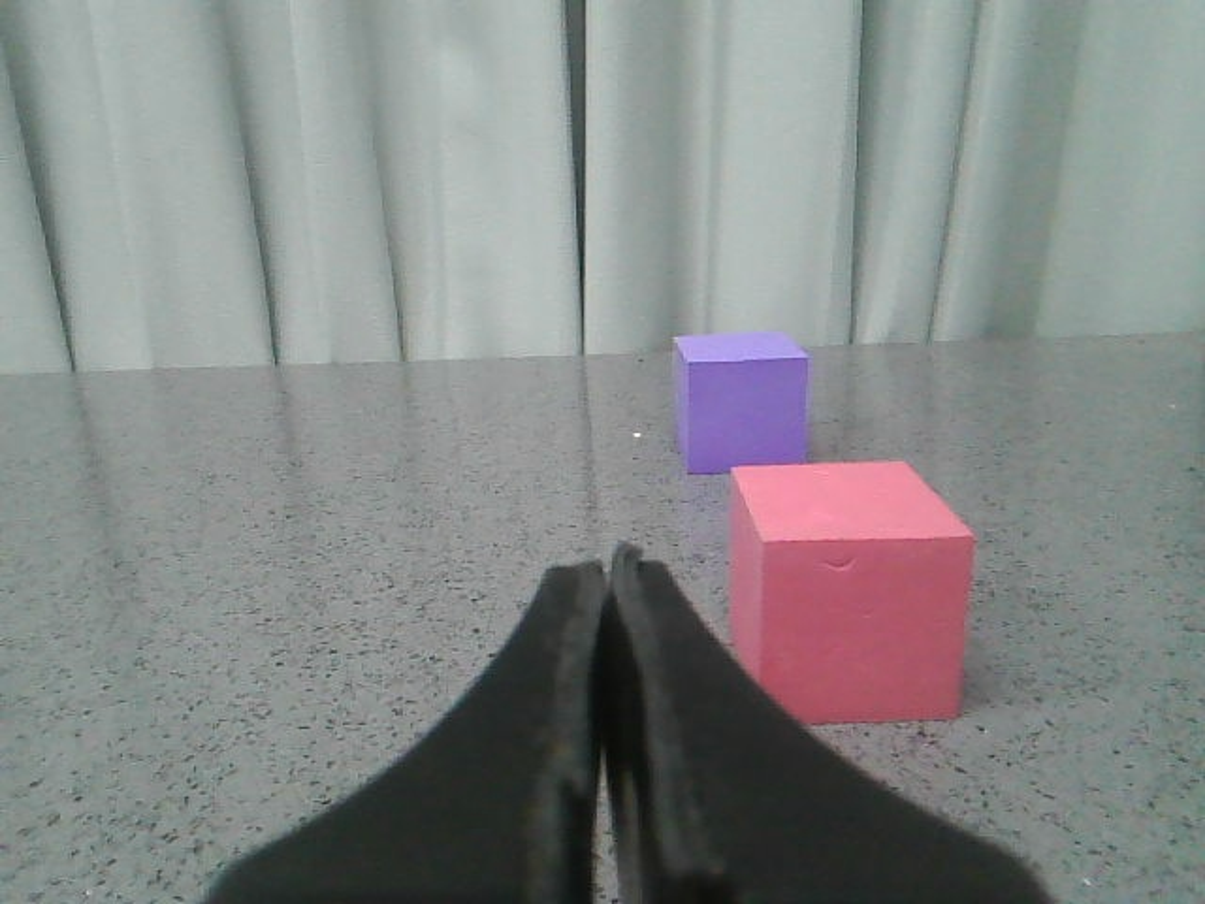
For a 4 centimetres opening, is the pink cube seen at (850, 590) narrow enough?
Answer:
No
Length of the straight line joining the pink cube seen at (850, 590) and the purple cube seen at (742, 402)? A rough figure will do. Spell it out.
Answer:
Twenty-one centimetres
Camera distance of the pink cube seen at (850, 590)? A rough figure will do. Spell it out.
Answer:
Twenty-six centimetres
